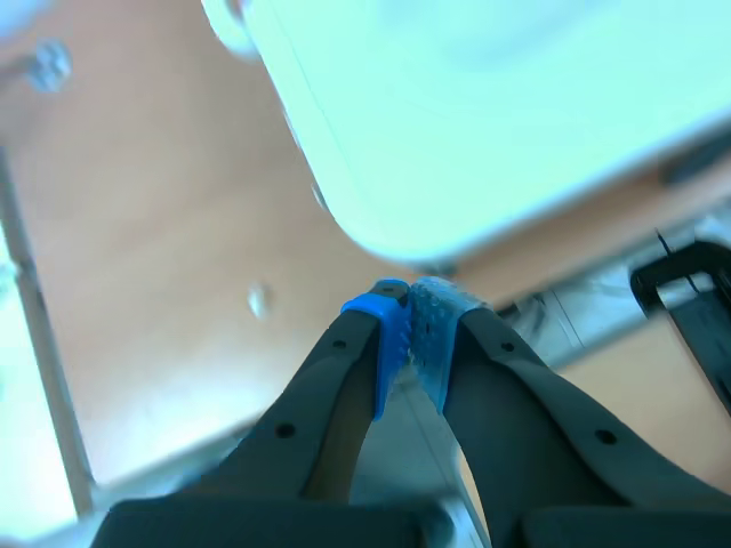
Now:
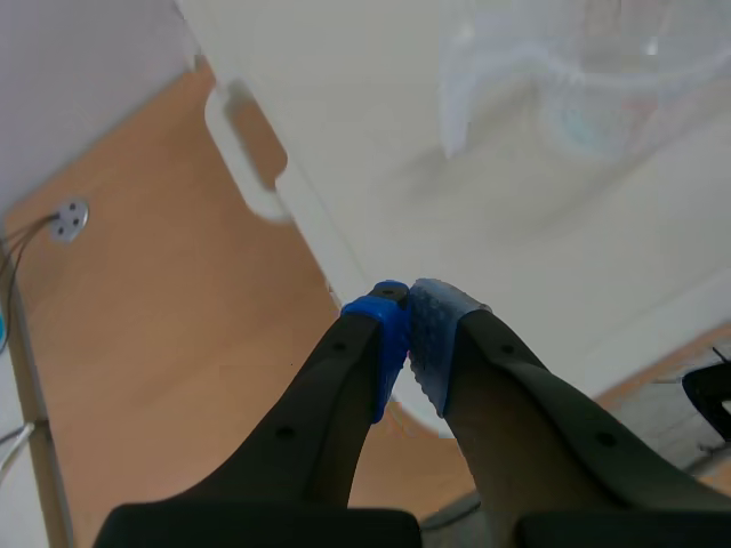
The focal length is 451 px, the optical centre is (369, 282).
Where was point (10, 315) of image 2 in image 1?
out of view
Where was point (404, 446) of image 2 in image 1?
hidden
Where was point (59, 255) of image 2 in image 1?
[41, 102]
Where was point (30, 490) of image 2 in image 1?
[19, 322]
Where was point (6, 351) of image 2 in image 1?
out of view
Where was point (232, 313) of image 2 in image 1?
[211, 175]
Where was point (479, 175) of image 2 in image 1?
[441, 23]
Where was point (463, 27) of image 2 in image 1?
out of view
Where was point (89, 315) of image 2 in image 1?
[72, 166]
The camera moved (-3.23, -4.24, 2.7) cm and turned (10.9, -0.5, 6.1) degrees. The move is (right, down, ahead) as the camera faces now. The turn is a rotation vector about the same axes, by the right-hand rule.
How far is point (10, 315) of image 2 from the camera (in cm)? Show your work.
Match in image 1: out of view, so can't triangulate
Depth ≈ 64.6 cm
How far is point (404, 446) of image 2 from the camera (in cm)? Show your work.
Match in image 1: hidden, so can't triangulate
Depth ≈ 44.8 cm
